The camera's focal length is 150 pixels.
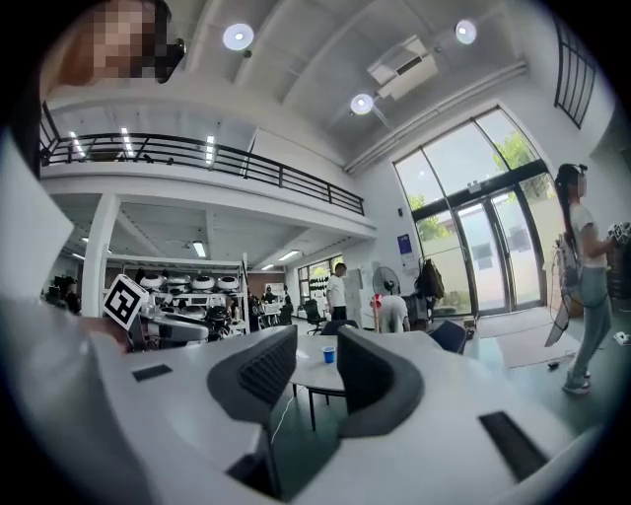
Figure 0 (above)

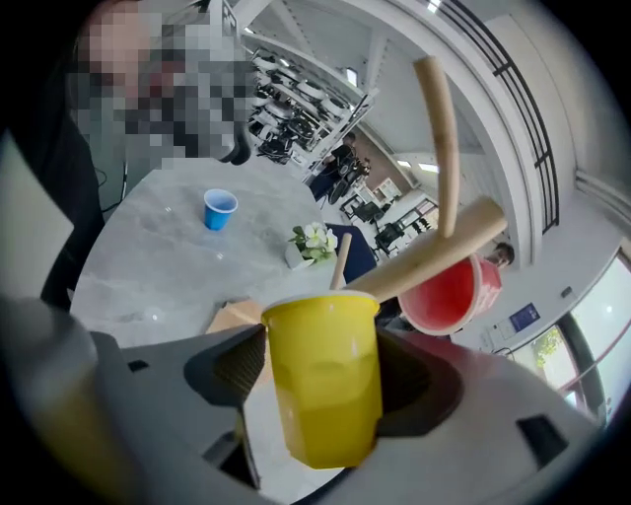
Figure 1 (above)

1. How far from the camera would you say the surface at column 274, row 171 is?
0.70 m
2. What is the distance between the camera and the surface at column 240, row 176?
0.49 m
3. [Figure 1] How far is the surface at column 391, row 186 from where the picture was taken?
4.24 m
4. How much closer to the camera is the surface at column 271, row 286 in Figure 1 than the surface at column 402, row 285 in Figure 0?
2.91 m
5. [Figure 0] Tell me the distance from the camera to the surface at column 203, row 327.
0.21 m
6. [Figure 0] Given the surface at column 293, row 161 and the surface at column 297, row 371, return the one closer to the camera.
the surface at column 297, row 371
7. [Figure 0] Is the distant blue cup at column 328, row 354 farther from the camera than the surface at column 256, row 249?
no
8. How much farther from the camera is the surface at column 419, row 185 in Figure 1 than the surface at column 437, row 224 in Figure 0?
0.98 m
